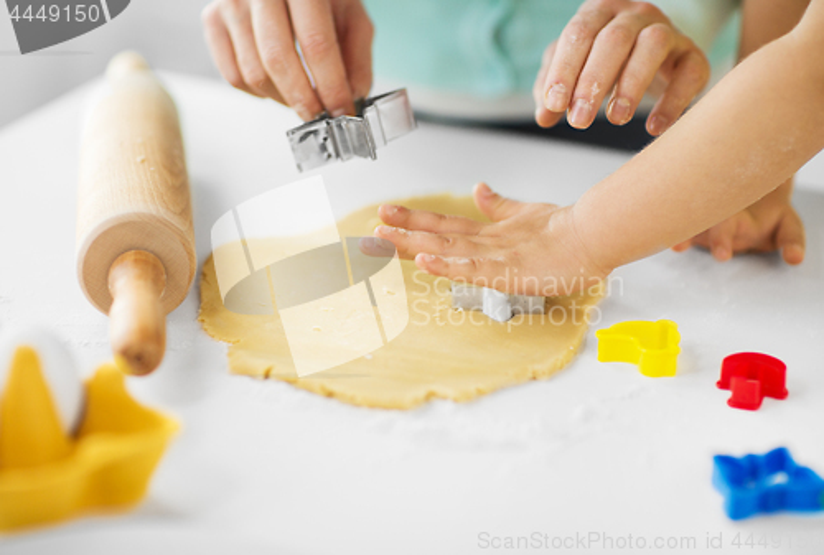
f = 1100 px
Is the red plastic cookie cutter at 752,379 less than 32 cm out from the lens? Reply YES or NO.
NO
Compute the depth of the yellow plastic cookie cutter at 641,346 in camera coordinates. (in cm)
63.8
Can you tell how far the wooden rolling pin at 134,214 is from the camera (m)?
0.627
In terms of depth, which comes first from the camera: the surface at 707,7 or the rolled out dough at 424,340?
rolled out dough at 424,340
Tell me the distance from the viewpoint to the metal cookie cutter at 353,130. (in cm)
74.1
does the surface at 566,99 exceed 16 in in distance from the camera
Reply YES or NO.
YES
